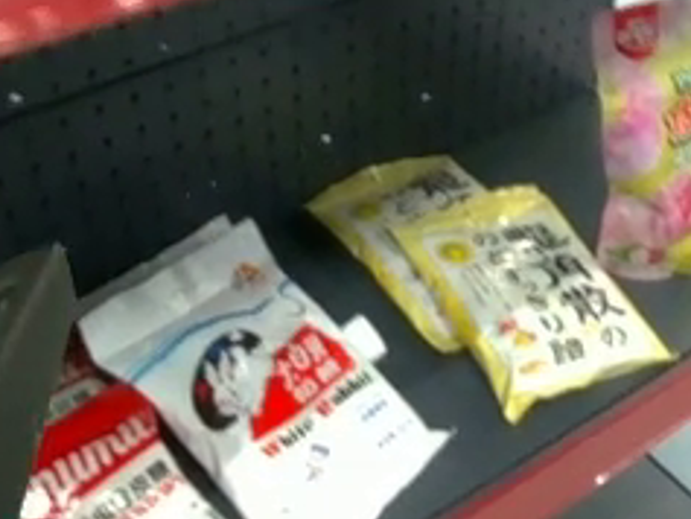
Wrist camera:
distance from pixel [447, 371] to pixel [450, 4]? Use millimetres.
286mm

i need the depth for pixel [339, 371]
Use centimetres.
58.5cm

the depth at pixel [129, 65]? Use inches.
24.0in

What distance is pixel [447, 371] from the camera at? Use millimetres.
630mm

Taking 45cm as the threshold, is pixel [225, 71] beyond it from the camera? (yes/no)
yes

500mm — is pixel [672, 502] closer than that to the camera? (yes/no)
no

